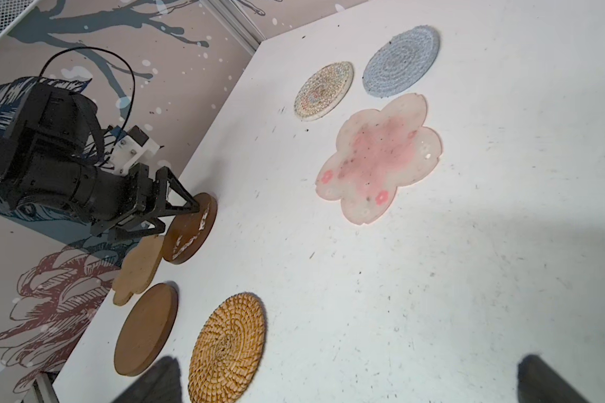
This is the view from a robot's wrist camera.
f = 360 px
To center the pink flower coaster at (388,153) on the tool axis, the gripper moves 5 cm right and 7 cm down.
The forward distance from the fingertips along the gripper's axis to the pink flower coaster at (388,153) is 29 cm.
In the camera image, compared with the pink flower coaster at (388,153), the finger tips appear lower.
